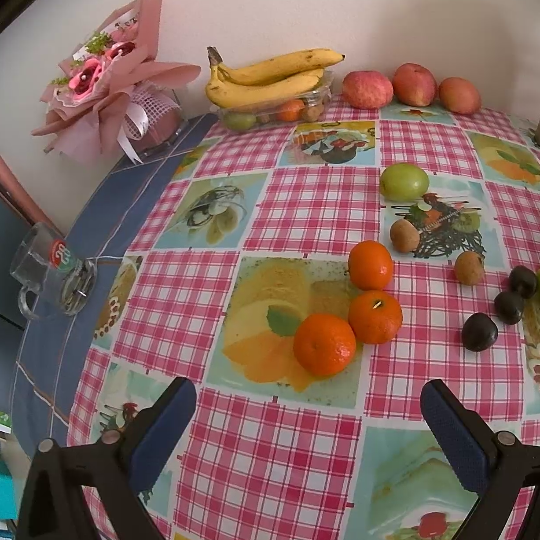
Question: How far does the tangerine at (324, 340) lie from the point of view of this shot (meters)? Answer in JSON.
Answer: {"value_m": 0.159}

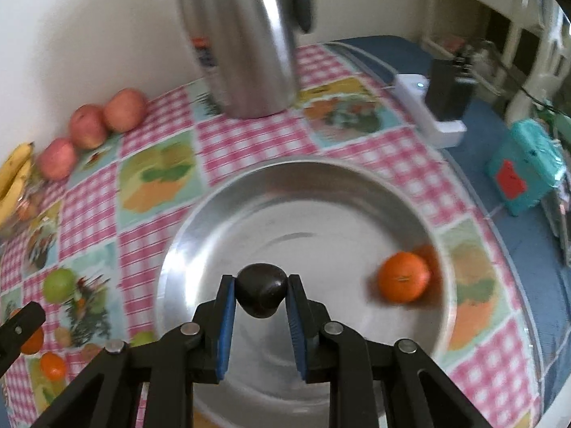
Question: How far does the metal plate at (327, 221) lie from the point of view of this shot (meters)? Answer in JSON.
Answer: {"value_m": 0.215}

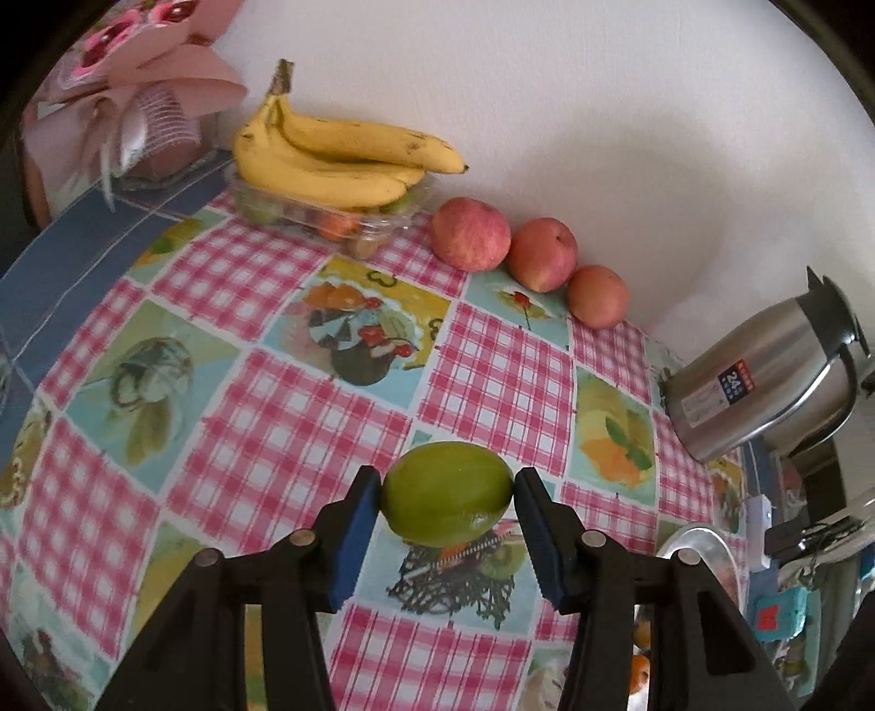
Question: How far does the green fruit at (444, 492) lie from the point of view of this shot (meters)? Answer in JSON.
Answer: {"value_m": 0.101}

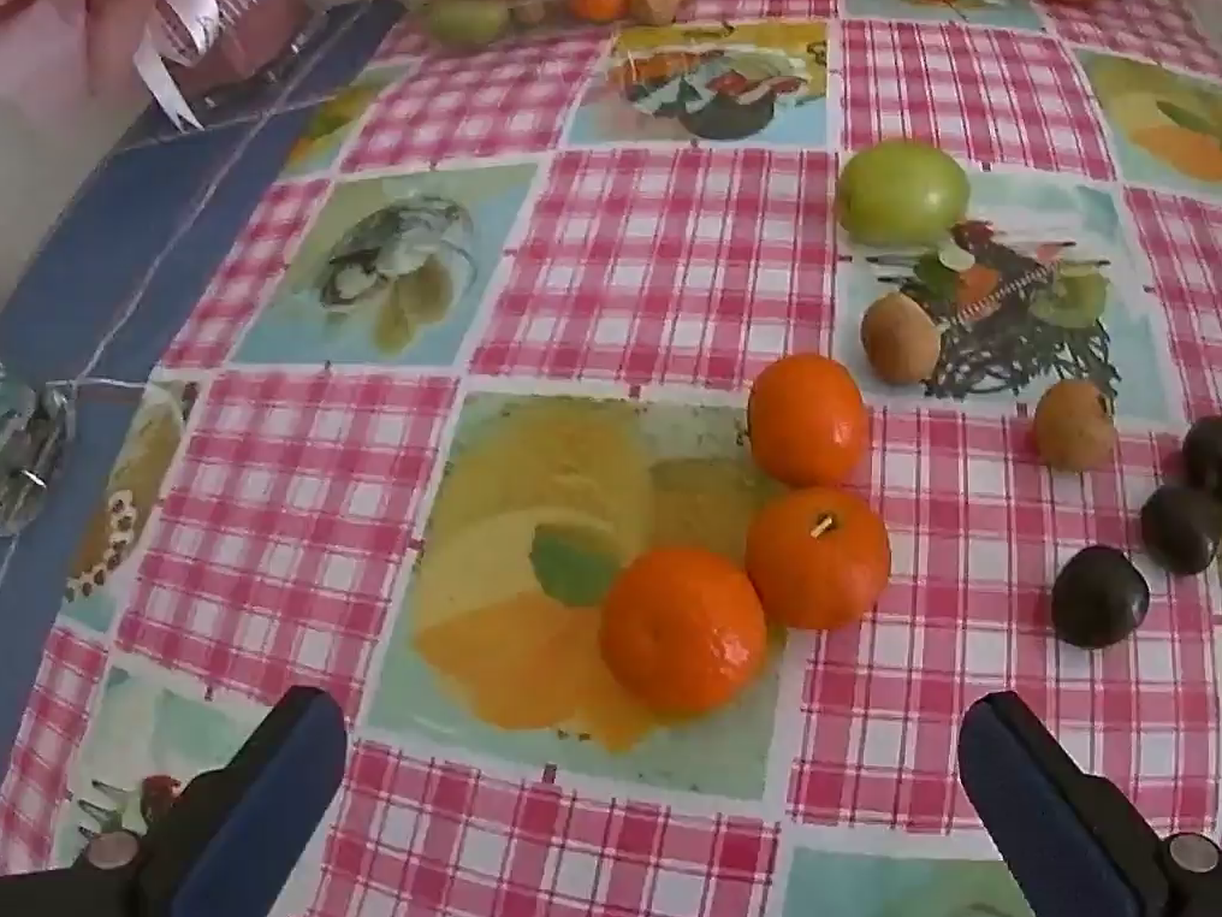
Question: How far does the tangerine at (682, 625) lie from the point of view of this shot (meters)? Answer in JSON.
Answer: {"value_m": 0.163}

